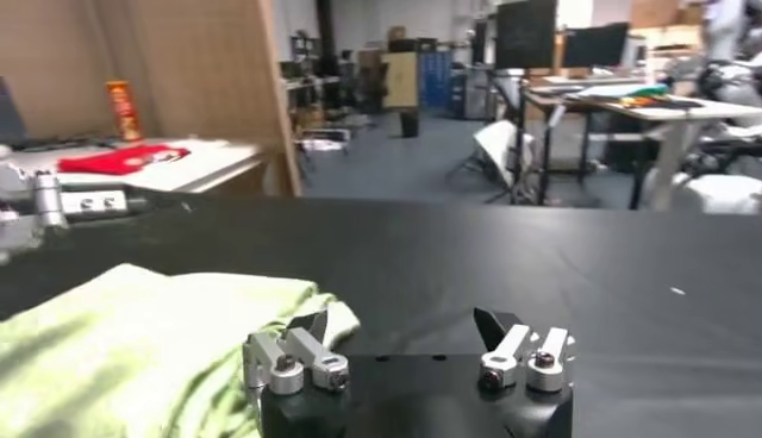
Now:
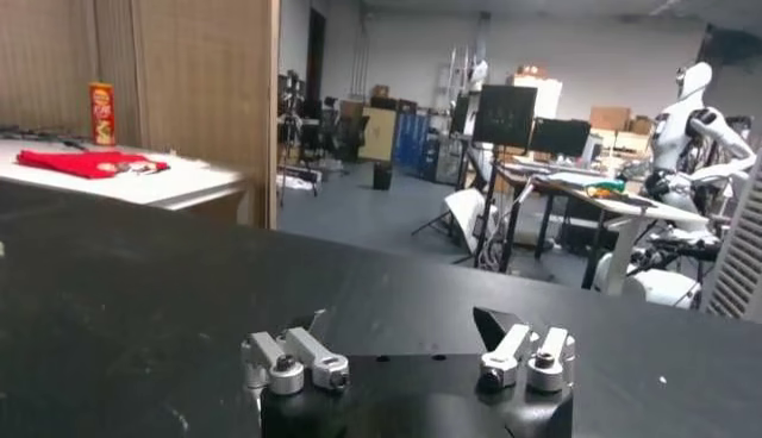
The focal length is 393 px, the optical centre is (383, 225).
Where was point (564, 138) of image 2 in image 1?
[599, 47]
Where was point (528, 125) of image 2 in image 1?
[550, 41]
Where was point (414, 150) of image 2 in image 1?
[441, 90]
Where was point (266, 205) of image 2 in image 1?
[289, 173]
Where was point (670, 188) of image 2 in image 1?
[725, 81]
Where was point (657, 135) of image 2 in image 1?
[709, 22]
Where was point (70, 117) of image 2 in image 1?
[101, 118]
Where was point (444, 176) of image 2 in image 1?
[474, 112]
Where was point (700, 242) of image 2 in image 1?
[758, 137]
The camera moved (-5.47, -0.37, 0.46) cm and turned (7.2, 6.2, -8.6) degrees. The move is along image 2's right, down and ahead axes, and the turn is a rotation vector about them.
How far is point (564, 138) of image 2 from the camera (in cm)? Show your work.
Match in image 1: (599, 47)
Lens distortion: small
Without the rotation = (599, 47) rotated by (-7.2, -6.2, 8.6) degrees = (557, 138)
Disparity in x = 557 - 564 = -7 px, too small to triangulate
Depth: about 376.4 cm
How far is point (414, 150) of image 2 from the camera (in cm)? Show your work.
Match in image 1: (441, 90)
Lens distortion: small
Without the rotation = (441, 90) rotated by (-7.2, -6.2, 8.6) degrees = (412, 151)
Disparity in x = 412 - 414 = -2 px, too small to triangulate
Depth: about 765.3 cm
